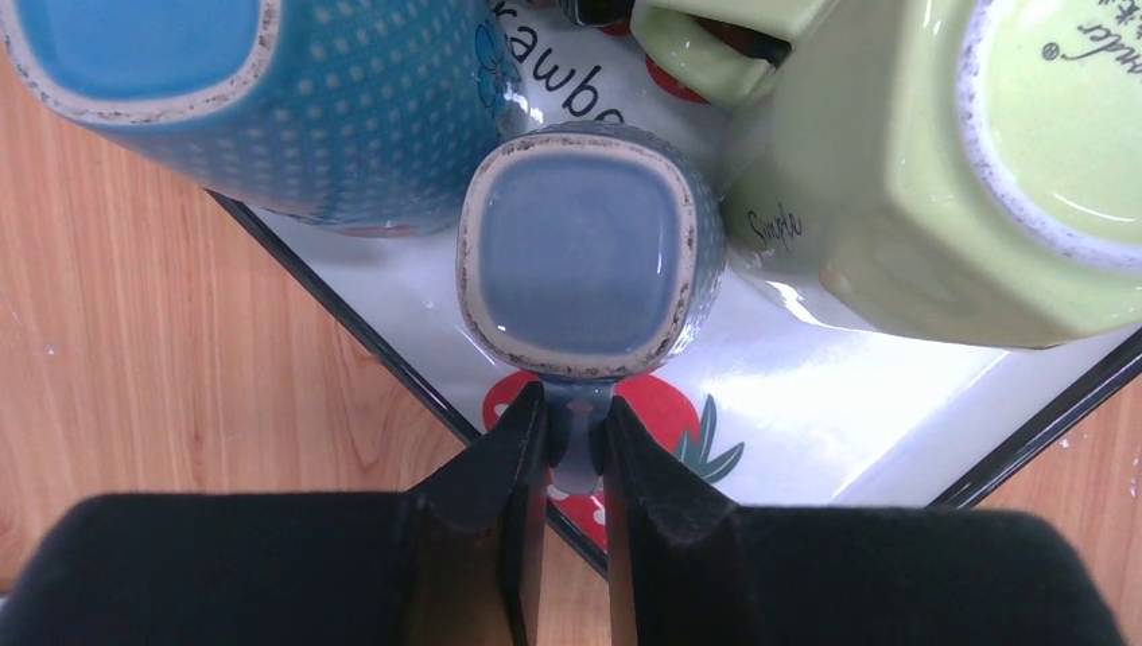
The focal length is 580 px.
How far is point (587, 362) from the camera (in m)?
0.111
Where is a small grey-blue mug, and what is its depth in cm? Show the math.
Position in the image: (593, 238)
Edge pixels: (460, 218), (673, 354)
Size in the image = √((673 - 460)² + (354 - 218)²) = 253 px
True size ≈ 4.8 cm
Distance = focal length · true size / size in the image = 580 · 4.8 / 253 = 11.0 cm
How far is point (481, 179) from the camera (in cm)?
10.9
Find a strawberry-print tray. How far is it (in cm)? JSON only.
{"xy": [815, 416], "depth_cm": 18.8}
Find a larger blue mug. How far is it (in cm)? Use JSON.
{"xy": [322, 106], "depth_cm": 10.1}
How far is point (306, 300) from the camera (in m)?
0.207
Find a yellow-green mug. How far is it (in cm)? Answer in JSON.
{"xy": [929, 182], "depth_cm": 7.4}
